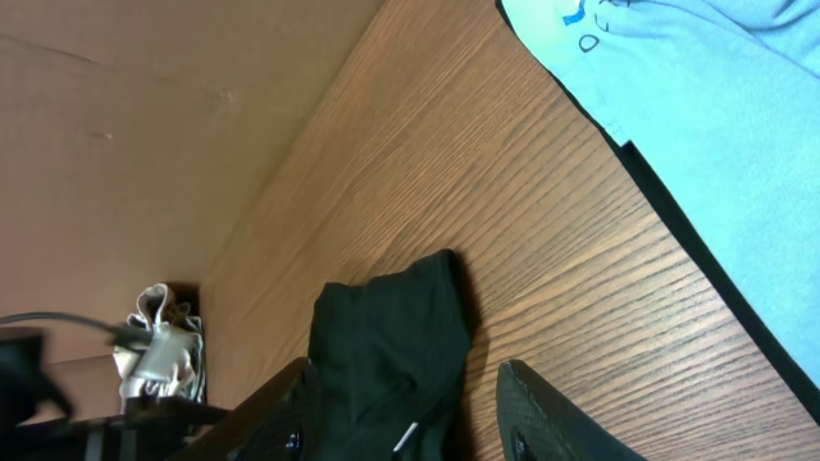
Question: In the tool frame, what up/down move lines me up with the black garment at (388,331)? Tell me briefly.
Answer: Go 0.184 meters down.

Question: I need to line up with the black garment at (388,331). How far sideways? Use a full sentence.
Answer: The off-center distance of the black garment at (388,331) from the gripper centerline is 0.019 meters left.

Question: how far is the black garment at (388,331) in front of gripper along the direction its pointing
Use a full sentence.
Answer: In the gripper's forward direction, the gap from the tips to the black garment at (388,331) measures 0.250 meters.

